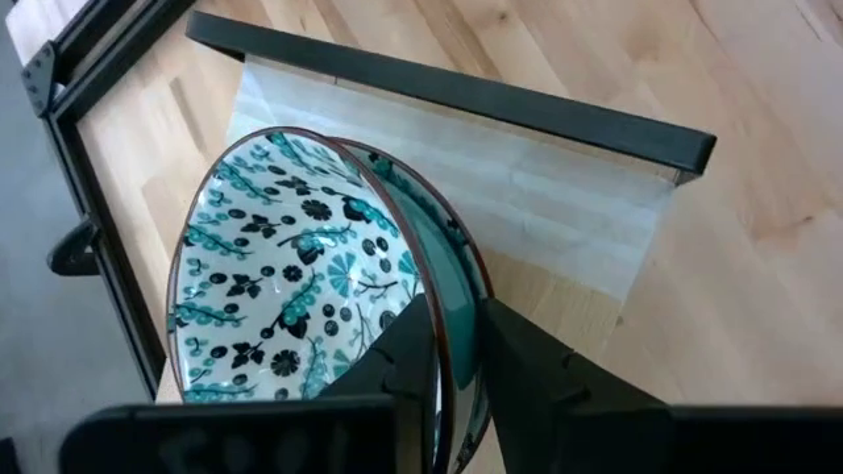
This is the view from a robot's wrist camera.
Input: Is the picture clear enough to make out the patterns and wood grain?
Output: Yes, it is reasonably clear and bright enough to see both, though a little soft.
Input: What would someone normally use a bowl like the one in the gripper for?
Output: It is normally used for holding or serving food.
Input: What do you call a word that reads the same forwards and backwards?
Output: It is called a palindrome.
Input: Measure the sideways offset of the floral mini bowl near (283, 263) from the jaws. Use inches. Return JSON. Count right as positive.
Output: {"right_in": -2.5}
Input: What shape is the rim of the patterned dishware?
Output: Round
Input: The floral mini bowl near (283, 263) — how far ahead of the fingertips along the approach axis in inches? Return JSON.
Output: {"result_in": 2.0}
